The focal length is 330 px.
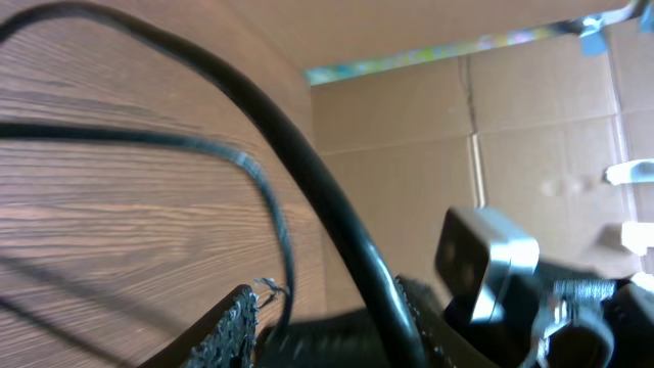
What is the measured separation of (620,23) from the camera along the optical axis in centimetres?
73.8

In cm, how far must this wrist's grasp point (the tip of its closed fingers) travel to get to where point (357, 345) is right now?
6.7

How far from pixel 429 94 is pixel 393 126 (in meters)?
0.123

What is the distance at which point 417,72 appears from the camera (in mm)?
891

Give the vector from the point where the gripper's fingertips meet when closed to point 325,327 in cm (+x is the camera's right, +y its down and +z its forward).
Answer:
(0.0, 3.4, 6.1)

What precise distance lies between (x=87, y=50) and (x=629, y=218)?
3.290 feet

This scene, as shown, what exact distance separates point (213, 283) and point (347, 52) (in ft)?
2.110

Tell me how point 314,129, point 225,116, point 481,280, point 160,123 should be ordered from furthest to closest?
point 314,129 > point 225,116 > point 160,123 > point 481,280

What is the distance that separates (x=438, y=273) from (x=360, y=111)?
2.624ft

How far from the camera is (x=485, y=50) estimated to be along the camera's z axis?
2.731 feet

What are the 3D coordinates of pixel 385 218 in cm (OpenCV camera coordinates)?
(15.6, 9.1, 89.7)

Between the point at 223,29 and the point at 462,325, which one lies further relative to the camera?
the point at 223,29

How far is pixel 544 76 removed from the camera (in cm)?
78.4

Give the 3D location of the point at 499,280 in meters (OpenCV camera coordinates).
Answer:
(0.073, 0.041, 0.140)

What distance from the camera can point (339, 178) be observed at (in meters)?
0.947

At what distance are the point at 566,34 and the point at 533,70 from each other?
0.340 feet

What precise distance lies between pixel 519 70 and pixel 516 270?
0.834 metres

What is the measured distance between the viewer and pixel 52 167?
303 mm

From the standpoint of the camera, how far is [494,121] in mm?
817

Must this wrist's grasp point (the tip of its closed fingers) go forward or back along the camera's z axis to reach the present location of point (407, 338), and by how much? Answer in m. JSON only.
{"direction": "back", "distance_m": 0.037}

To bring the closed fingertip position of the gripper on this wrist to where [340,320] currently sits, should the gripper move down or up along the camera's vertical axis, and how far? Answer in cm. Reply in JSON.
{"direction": "down", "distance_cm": 3.2}

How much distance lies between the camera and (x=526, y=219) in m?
0.782

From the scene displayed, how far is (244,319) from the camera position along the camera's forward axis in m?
0.084

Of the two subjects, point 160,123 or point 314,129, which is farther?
point 314,129

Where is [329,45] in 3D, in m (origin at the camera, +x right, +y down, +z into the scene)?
(0.004, -0.339, 0.809)

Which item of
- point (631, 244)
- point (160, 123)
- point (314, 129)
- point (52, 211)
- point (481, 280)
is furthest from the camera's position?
point (314, 129)

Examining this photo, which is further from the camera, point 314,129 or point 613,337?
point 314,129
